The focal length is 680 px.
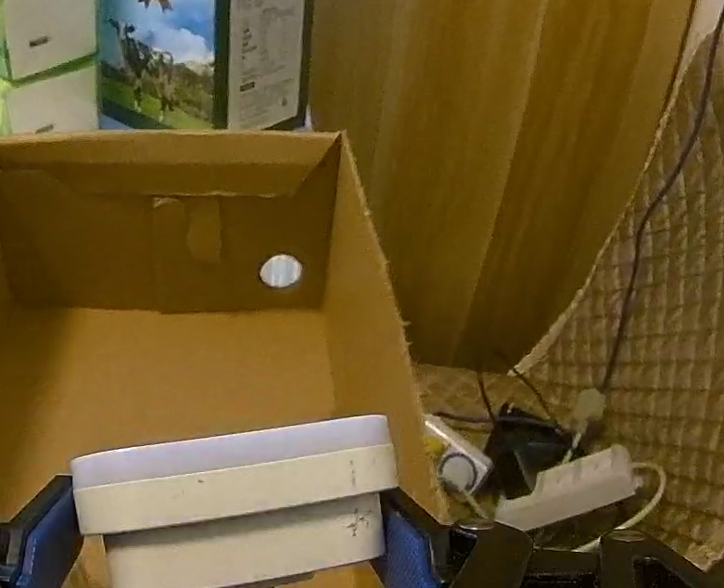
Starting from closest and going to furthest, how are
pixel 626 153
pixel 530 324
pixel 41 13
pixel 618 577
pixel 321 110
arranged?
pixel 618 577 → pixel 41 13 → pixel 321 110 → pixel 626 153 → pixel 530 324

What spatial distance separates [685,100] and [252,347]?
1.779 ft

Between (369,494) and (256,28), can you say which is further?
(256,28)

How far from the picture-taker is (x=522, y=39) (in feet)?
2.417

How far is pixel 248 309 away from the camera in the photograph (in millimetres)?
445

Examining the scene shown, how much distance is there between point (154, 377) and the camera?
0.391 m

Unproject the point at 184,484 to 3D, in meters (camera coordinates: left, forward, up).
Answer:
(0.027, 0.103, -0.030)

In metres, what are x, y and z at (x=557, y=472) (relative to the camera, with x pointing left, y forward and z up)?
(-0.212, 0.699, -0.183)

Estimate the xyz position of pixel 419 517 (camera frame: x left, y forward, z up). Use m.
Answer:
(-0.010, 0.110, -0.036)

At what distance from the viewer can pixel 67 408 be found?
0.361m

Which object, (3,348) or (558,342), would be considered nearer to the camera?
(3,348)

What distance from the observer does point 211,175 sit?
1.239ft

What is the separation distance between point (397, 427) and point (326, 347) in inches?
7.36

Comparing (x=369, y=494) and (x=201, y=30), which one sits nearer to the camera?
(x=369, y=494)

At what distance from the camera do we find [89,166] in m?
0.362

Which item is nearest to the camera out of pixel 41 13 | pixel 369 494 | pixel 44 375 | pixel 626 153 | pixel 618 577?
pixel 618 577

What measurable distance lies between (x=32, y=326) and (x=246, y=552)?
35.2 centimetres

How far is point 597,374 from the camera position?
2.637ft

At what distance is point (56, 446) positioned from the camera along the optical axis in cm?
33.9

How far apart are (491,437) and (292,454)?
698 mm

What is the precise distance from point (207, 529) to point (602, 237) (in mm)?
905

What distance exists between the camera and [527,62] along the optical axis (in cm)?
75.6

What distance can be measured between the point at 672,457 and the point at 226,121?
1.754 feet
